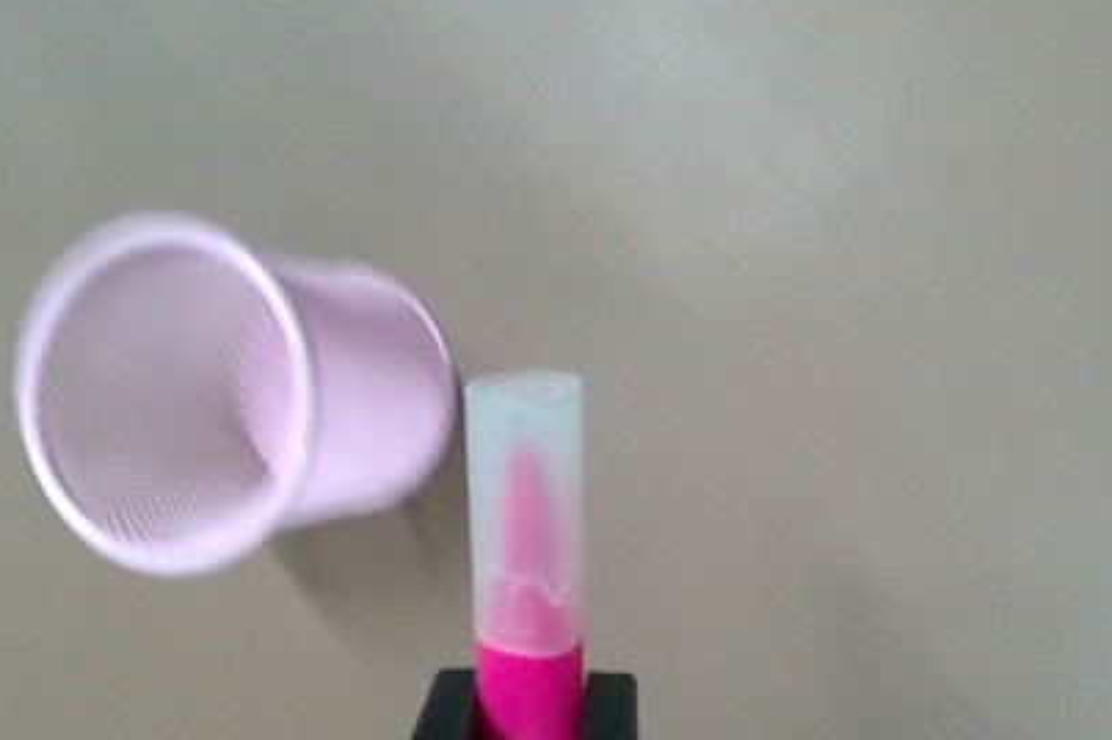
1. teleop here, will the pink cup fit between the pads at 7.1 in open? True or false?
True
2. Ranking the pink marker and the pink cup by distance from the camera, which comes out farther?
The pink cup
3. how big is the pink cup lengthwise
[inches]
4.8 in
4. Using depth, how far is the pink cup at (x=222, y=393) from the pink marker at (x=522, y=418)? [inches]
10.1 in
